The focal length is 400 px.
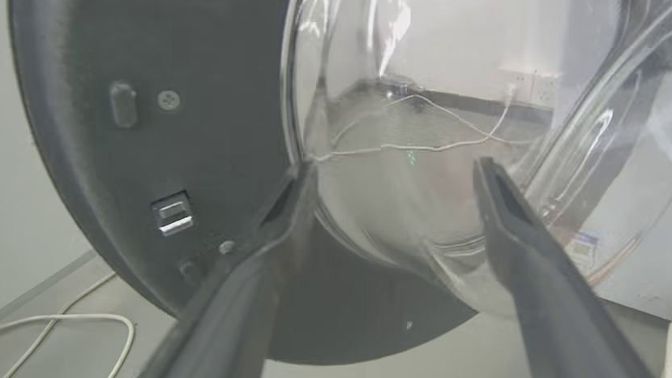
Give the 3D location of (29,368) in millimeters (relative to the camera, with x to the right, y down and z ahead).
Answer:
(-505, 296, 758)

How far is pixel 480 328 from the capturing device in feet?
2.099

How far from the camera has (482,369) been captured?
593 mm

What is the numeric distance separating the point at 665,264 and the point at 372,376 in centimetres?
45.2

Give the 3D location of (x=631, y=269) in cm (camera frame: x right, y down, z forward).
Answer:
(42.5, 12.1, 52.6)

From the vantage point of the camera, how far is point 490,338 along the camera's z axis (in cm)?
62.7

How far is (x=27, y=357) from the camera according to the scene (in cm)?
77.8

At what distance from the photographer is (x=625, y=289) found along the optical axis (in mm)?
555

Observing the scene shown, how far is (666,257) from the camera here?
48.3 centimetres

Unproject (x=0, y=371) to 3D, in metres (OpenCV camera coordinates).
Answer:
(-0.560, 0.304, 0.768)

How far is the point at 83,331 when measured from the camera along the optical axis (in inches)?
31.43

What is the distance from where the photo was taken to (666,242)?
1.543 ft

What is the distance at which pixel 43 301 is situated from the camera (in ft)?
2.920
